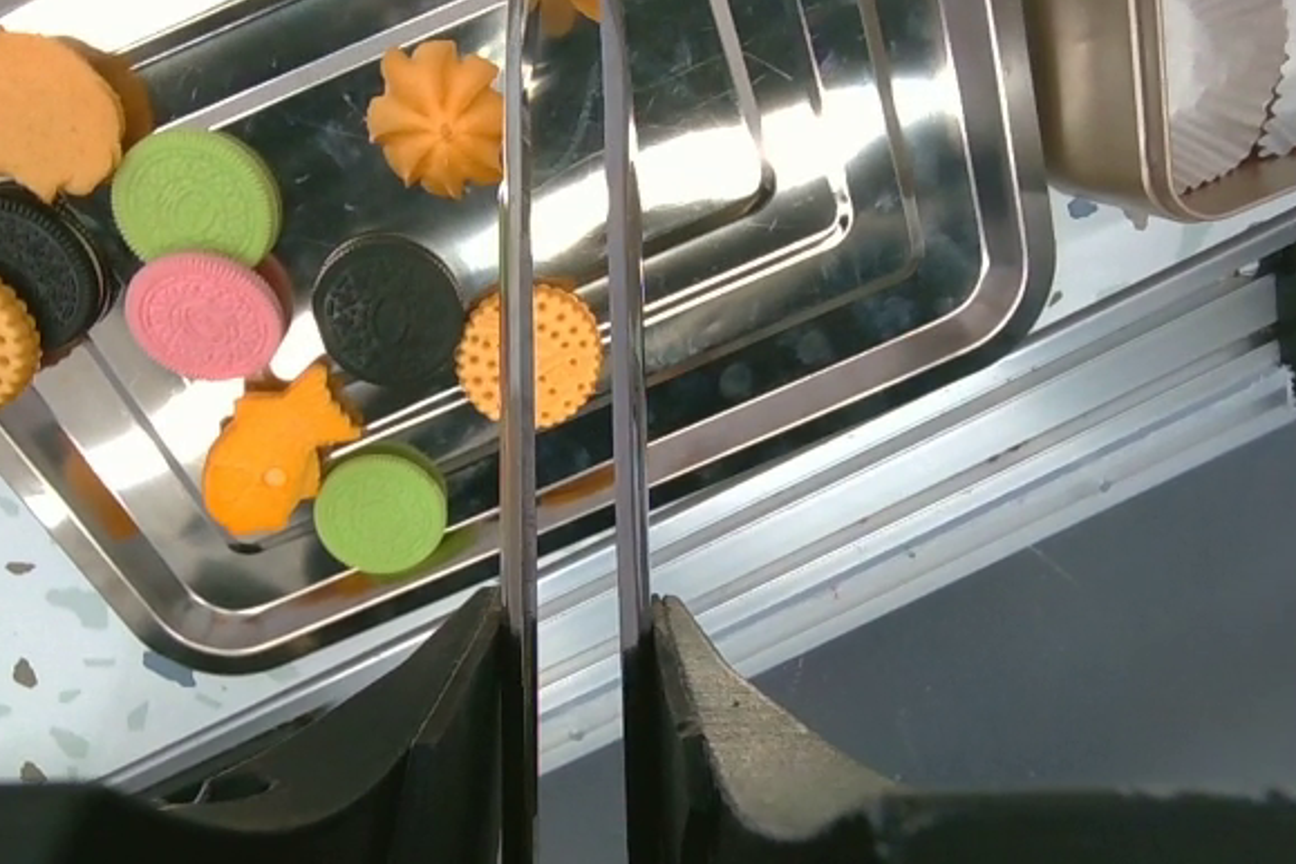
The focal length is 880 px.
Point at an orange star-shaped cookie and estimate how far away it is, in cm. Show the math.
Pixel: (263, 464)
Edges: (220, 522), (328, 376)
Apparent size = sqrt((328 - 220)^2 + (522 - 376)^2) = 182 px
Real size ≈ 5.9 cm
Depth = focal length * real size / apparent size = 880 * 5.9 / 182 = 28.5 cm
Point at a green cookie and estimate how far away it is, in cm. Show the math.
Pixel: (193, 191)
Edges: (112, 190), (277, 200)
Apparent size = sqrt((277 - 112)^2 + (200 - 190)^2) = 165 px
Real size ≈ 4.4 cm
Depth = focal length * real size / apparent size = 880 * 4.4 / 165 = 23.5 cm
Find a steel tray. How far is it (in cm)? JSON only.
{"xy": [849, 220], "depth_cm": 29.6}
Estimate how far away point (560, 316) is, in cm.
28.0
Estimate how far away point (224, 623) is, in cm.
31.6
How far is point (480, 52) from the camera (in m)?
0.254
